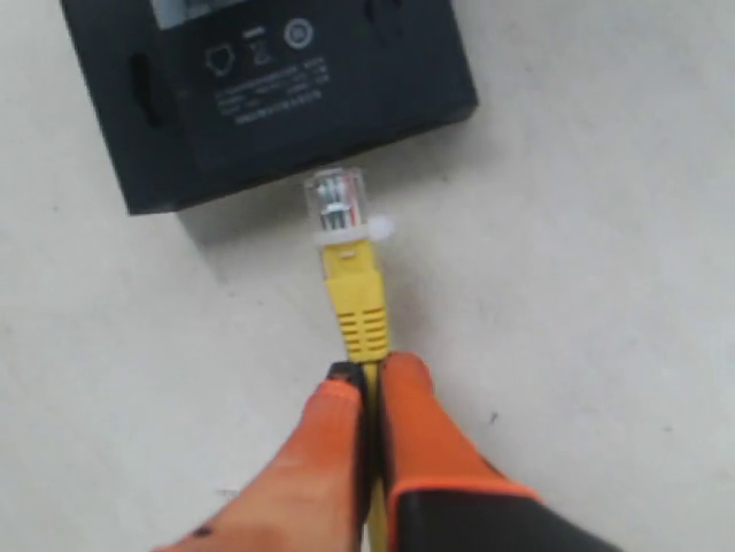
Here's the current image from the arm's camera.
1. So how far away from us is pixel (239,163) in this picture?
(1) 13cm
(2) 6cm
1
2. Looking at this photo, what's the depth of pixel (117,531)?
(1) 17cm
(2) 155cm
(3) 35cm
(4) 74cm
1
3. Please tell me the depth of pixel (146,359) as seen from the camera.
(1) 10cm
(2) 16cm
2
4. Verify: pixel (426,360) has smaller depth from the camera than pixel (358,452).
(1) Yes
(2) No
2
